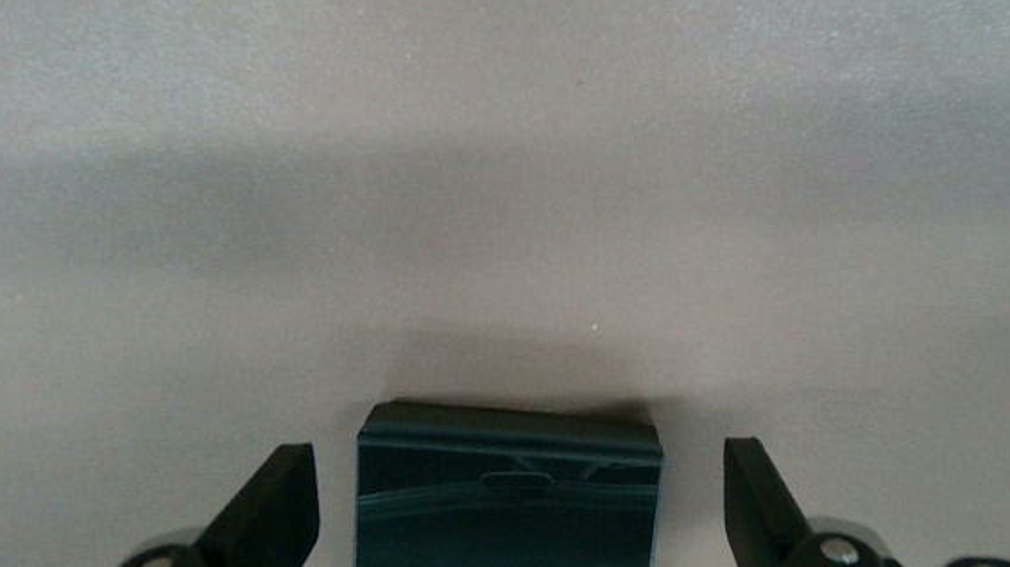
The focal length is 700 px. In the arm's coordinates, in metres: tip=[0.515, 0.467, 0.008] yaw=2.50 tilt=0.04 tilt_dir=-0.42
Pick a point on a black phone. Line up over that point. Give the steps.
Black phone: pixel (509, 541)
Going straight down, the gripper lands at: (521, 453)
Gap right in the image ≈ -0.002 m
Gap up in the image ≈ -0.019 m
Image right, in the arm's axes = (cos(yaw), sin(yaw)) = (cos(2.50), sin(2.50)) = (-0.801, 0.598)
Image up, in the arm's axes = (-sin(yaw), cos(yaw)) = (-0.598, -0.801)
Move = gap right × image right + gap up × image up = -0.002 × (-0.801, 0.598) + (-0.019) × (-0.598, -0.801) = (0.013, 0.014) m
Target = tip + move = (0.515, 0.467) + (0.013, 0.014) = (0.528, 0.481) m
Distance to move = √(0.013² + 0.014²) = 0.019 m
Already lined up (within 0.02 m)? 0.019 < 0.02, so yes
